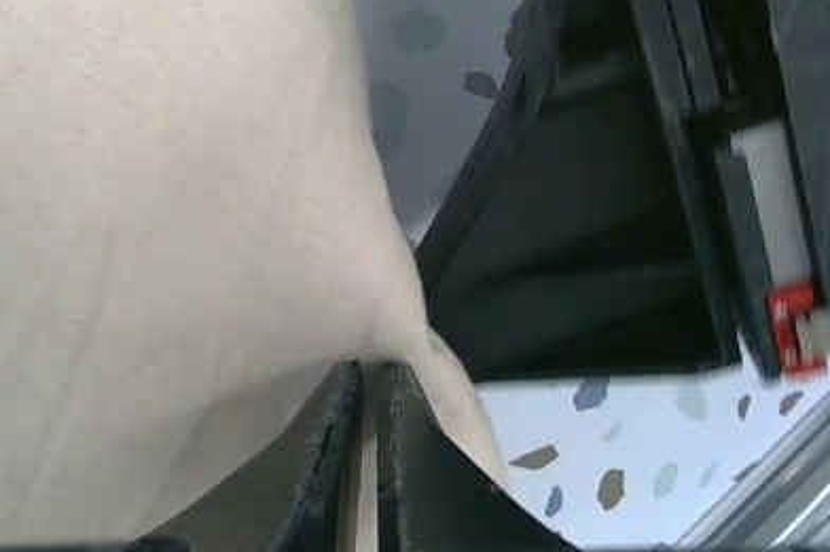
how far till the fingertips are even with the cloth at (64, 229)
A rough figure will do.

8 millimetres.

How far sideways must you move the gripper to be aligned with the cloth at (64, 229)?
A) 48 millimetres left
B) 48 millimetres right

A

